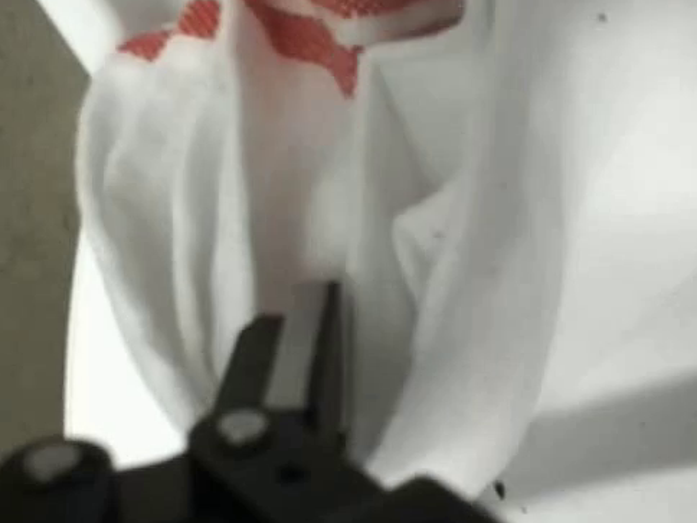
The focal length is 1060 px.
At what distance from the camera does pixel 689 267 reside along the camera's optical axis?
0.257m

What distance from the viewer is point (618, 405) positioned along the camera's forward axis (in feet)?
0.927

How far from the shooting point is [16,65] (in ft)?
3.935

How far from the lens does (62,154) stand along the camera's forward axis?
1239mm

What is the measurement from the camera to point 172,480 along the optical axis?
11.6 centimetres

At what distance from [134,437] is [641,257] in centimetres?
15.7

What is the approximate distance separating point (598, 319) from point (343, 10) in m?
0.102

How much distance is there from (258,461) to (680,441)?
202mm

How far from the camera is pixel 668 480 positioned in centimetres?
29.1

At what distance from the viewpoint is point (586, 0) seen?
220 millimetres

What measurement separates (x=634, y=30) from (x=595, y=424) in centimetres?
11.3

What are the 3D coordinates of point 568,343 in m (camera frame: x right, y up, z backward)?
(0.057, -0.021, -0.273)

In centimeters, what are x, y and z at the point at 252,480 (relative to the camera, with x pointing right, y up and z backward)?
(-0.9, -2.2, -10.9)

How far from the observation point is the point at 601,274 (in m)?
0.260
